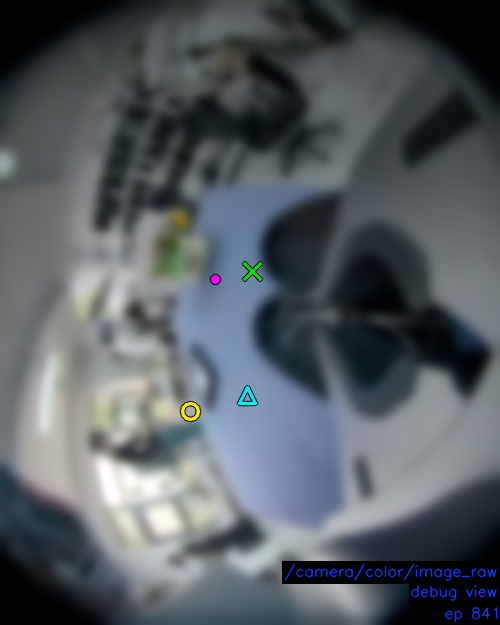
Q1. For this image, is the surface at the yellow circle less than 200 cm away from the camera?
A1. nope

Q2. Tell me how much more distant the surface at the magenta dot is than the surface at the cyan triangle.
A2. about 9.4 cm

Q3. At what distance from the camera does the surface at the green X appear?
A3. about 21.1 cm

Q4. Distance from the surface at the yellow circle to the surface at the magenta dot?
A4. about 358.0 cm

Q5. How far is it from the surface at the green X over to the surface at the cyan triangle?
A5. about 19.4 cm

